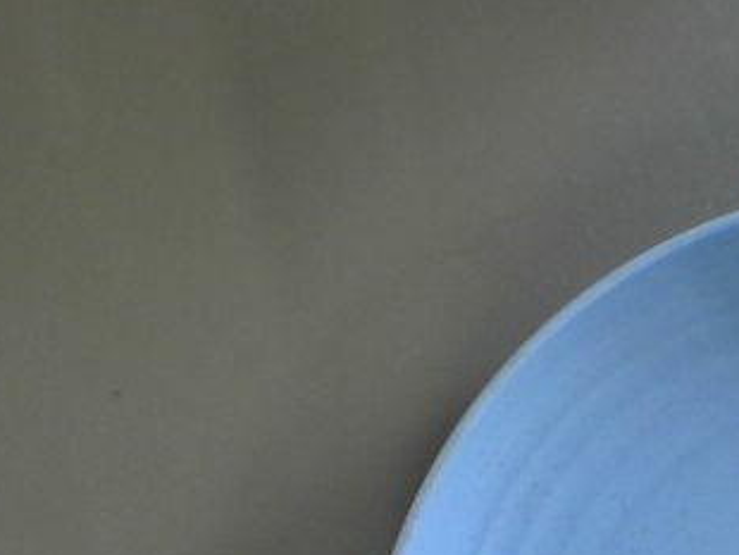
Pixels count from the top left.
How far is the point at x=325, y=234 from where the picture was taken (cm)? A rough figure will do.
~25 cm

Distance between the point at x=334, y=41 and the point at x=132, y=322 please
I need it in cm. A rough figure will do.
~8 cm

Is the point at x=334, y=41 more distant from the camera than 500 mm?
no

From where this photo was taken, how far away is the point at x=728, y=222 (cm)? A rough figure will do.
~23 cm

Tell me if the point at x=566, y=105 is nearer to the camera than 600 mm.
yes

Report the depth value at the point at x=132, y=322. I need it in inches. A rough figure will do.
~10 in

